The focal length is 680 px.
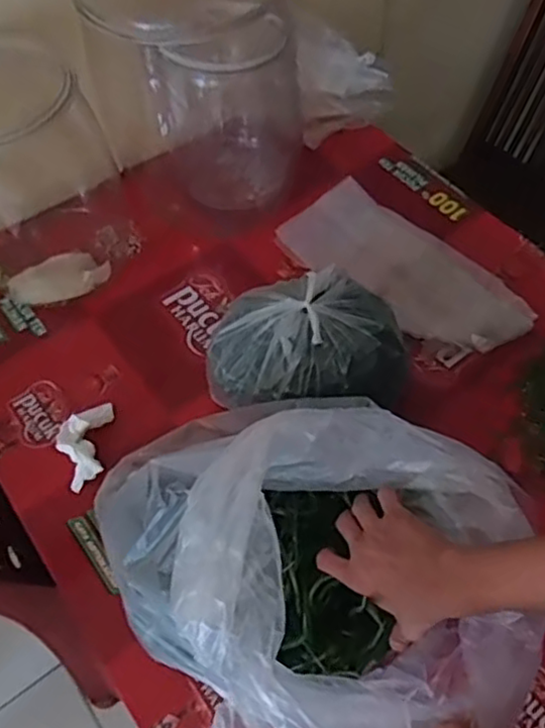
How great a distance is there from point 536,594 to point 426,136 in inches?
61.83

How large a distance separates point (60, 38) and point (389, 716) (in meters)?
0.863

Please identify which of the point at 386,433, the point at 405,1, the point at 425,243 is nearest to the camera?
the point at 386,433

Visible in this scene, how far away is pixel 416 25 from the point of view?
171.1cm

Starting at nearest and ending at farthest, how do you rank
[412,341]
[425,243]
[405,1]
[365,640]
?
[365,640]
[412,341]
[425,243]
[405,1]

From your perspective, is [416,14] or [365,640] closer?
[365,640]

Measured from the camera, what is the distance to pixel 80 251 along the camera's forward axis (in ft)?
3.539

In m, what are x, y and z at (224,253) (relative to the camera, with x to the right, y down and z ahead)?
(-0.073, -0.171, 1.074)

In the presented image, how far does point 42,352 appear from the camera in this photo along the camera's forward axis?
0.985 m

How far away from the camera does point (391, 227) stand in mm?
1057

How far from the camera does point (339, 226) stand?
1087 mm

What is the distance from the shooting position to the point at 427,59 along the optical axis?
173.8cm

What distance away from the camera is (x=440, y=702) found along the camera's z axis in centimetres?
47.3

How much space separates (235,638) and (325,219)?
2.577 ft

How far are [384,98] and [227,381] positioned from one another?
0.654 m

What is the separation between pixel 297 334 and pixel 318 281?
0.101 metres

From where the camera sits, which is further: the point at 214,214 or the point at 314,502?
the point at 214,214

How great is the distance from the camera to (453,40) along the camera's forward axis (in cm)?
172.9

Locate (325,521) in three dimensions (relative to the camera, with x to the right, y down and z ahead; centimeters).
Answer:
(5.4, 15.9, 67.4)

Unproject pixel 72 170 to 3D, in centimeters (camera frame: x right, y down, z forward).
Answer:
(-28.0, -27.2, 99.1)

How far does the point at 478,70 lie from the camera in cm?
175.9

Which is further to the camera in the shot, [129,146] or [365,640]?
[129,146]
